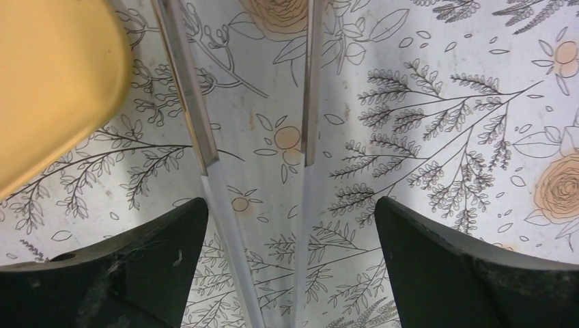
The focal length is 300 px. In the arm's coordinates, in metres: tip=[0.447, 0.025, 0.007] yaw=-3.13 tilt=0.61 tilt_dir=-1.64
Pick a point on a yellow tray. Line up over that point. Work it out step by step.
Yellow tray: pixel (65, 50)
Going straight down, the gripper lands at: (290, 200)
Error right in the picture: about -0.096 m
Error up in the picture: about 0.072 m
Picture right, in the arm's axes = (cos(yaw), sin(yaw)) = (cos(-3.13), sin(-3.13)) = (-1.000, -0.012)
Picture up, in the arm's axes = (-sin(yaw), cos(yaw)) = (0.012, -1.000)
Move = error right * picture right + error up * picture up = -0.096 * (-1.000, -0.012) + 0.072 * (0.012, -1.000) = (0.097, -0.071) m
Target = tip + move = (0.447, 0.025) + (0.097, -0.071) = (0.544, -0.046) m
Distance to move = sqrt(0.097^2 + (-0.071)^2) = 0.120 m
Lined up to begin with (within 0.02 m)? 0.120 >= 0.02, so no
